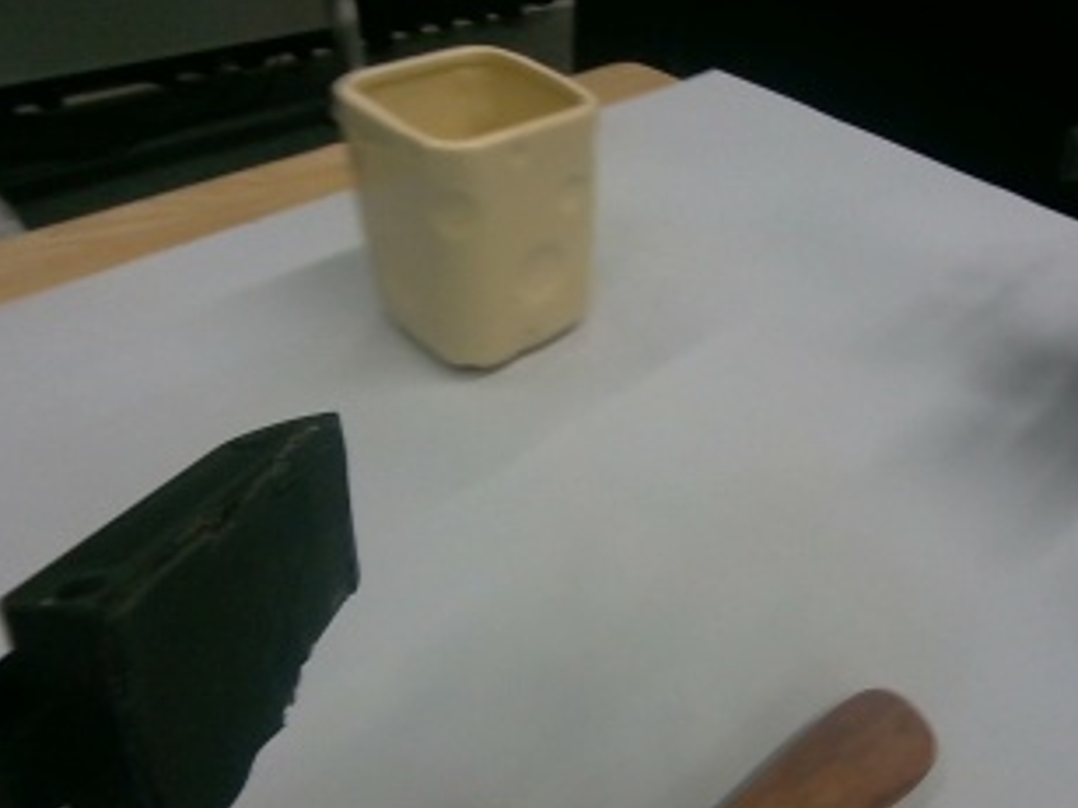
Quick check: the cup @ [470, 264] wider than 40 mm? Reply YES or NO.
YES
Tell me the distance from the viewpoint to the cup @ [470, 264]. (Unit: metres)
Close to 0.300 m.
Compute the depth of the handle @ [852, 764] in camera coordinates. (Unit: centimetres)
Looks like 21.6 cm.
